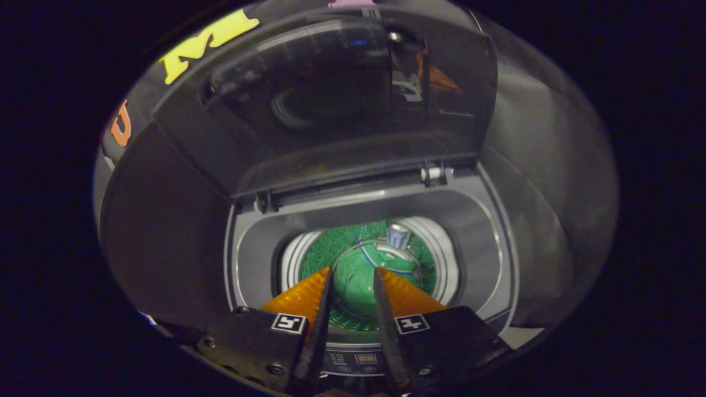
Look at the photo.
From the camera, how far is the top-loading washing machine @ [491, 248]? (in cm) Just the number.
15.6

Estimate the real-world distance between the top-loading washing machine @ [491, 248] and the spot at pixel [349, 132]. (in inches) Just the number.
8.5

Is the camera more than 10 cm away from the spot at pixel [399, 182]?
Yes.

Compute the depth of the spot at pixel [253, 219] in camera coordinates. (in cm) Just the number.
23.4

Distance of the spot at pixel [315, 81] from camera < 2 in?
No.

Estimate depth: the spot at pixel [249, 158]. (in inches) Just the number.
6.9

